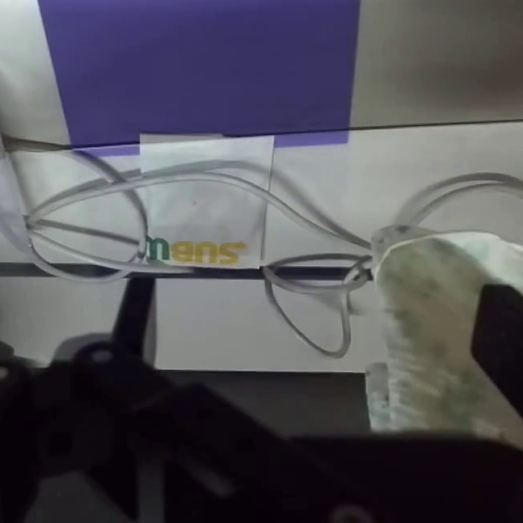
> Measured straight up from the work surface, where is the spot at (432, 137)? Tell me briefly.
Relative to the work surface, the height of the spot at (432, 137) is 0.000m.
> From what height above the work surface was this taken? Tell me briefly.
The lens's height over the work surface is 0.494m.
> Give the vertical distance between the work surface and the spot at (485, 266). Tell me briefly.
Measured up from the work surface, the spot at (485, 266) is at 0.287m.
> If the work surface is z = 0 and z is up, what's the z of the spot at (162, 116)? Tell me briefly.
Relative to the work surface, the height of the spot at (162, 116) is 0.000m.
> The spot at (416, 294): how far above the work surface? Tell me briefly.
Relative to the work surface, the height of the spot at (416, 294) is 0.294m.
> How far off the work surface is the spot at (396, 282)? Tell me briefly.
The spot at (396, 282) is 0.289m above the work surface.
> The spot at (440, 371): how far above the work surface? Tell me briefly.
Relative to the work surface, the height of the spot at (440, 371) is 0.328m.
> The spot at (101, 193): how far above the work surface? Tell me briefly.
Relative to the work surface, the height of the spot at (101, 193) is 0.015m.
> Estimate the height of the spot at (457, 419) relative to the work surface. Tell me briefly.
The spot at (457, 419) is 0.347m above the work surface.
